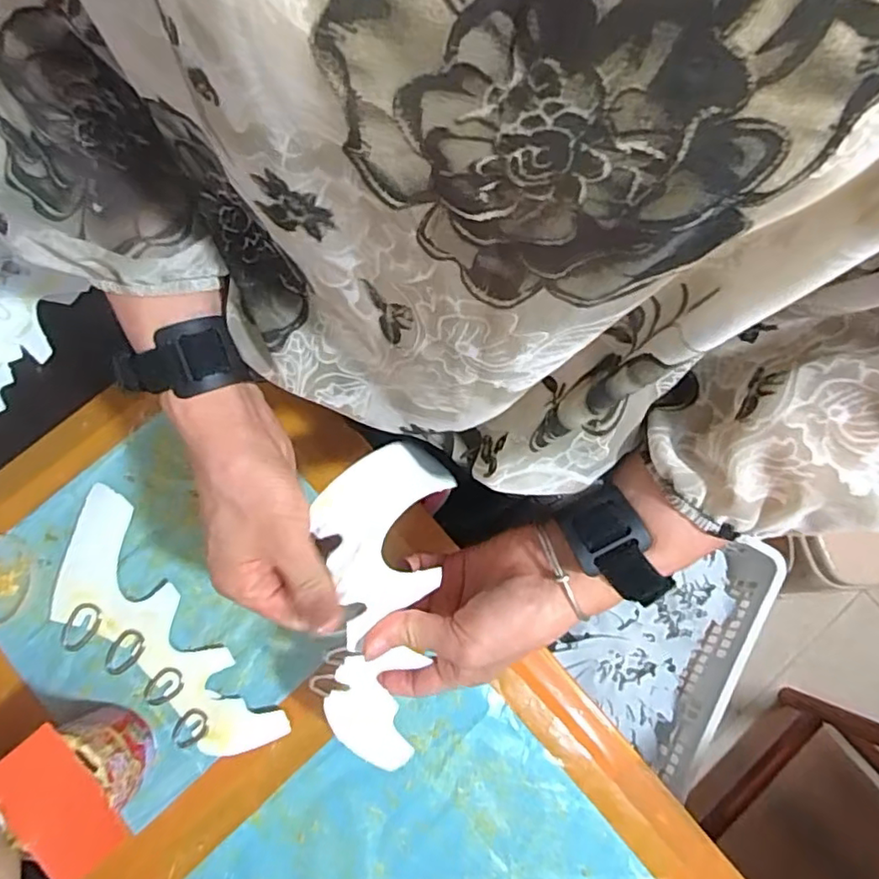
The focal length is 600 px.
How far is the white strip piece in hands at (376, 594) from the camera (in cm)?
34.3
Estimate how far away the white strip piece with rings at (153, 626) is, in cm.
42.0
